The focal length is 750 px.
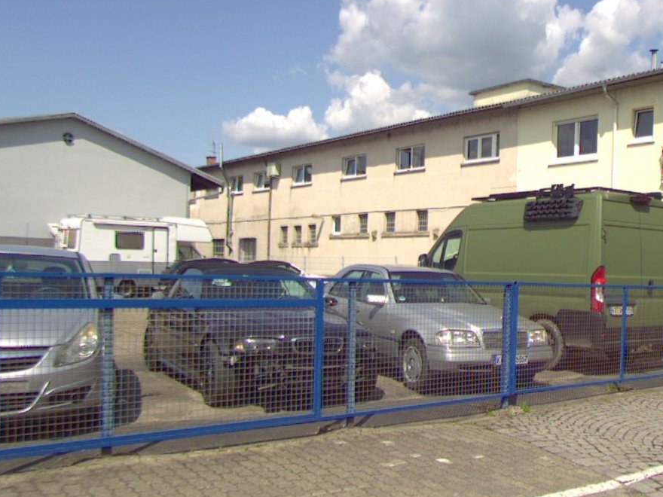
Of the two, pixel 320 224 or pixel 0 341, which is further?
pixel 320 224

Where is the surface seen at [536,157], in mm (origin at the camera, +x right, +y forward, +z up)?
(7162, 25445, 3044)

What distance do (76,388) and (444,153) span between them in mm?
25008

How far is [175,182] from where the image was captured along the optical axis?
36.0 metres

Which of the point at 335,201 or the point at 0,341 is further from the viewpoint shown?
the point at 335,201

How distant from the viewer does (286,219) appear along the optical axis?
39.8 metres

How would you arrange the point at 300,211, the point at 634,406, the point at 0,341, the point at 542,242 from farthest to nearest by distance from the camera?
the point at 300,211, the point at 542,242, the point at 634,406, the point at 0,341

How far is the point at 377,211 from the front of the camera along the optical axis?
33142mm

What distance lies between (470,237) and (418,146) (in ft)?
75.6

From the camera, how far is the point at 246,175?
1726 inches

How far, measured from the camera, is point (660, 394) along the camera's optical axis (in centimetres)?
827

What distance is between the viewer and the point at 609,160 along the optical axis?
2286 centimetres

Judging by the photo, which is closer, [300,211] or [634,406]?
[634,406]

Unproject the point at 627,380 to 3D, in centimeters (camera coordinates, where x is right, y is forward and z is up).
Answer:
(383, 920, -164)

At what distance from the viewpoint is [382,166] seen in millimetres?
32987

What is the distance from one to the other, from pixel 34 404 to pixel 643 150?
20158mm

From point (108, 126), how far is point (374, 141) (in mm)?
11398

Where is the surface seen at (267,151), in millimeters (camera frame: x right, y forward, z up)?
(-3189, 40417, 4891)

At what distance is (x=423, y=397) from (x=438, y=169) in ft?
74.4

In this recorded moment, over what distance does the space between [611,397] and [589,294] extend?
1.89 meters

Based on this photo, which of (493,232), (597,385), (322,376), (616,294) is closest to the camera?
(322,376)

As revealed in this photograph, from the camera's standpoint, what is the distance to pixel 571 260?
10118 mm

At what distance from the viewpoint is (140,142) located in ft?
114
